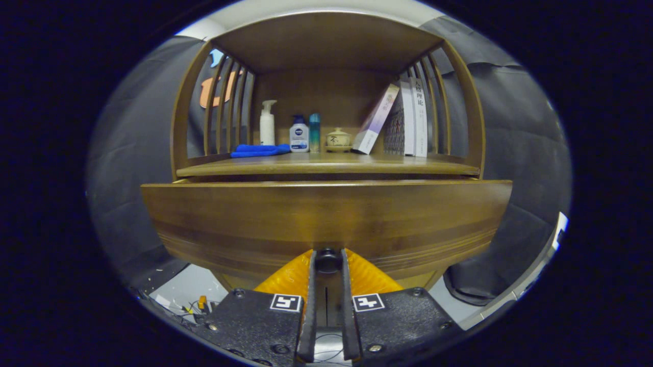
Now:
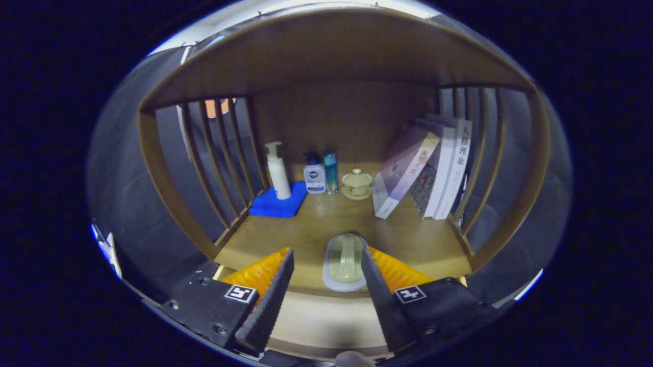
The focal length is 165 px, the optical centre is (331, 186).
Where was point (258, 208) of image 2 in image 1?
[240, 152]
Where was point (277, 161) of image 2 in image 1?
[269, 116]
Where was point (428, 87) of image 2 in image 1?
[392, 75]
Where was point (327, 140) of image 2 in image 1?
[313, 108]
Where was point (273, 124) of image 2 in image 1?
[271, 95]
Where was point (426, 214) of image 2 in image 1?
[406, 150]
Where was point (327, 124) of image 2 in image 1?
[315, 96]
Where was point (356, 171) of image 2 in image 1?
[337, 129]
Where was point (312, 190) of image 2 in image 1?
[296, 148]
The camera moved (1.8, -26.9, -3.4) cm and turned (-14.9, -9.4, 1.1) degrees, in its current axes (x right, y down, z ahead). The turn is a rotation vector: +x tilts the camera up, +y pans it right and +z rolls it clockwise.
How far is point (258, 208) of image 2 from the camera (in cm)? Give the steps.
Match in image 1: (240, 152)
Lens distortion: too large to triangulate
Depth by eye: about 40.6 cm
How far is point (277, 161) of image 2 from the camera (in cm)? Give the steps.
Match in image 1: (269, 116)
Lens distortion: too large to triangulate
Depth by eye: about 40.8 cm
